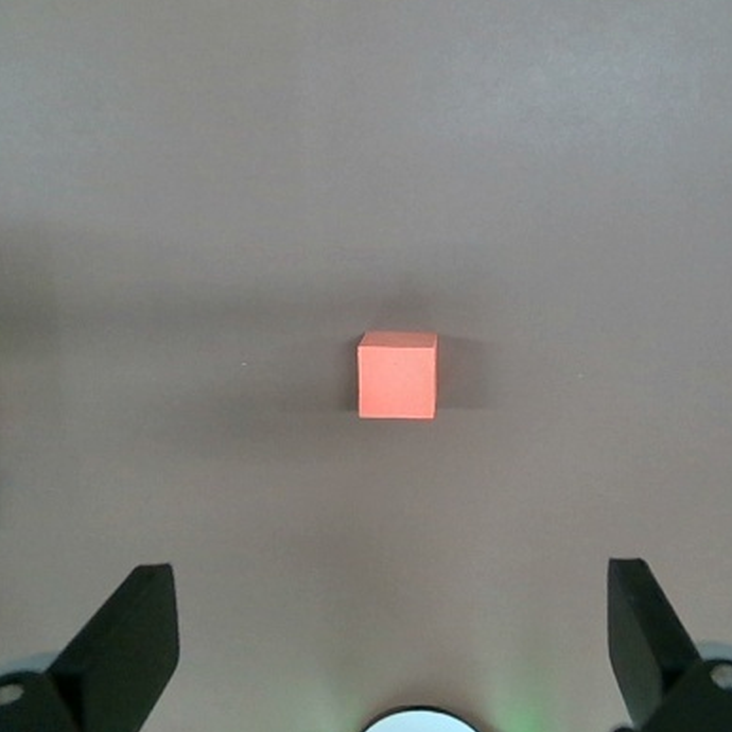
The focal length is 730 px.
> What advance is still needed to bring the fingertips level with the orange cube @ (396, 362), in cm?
42.6
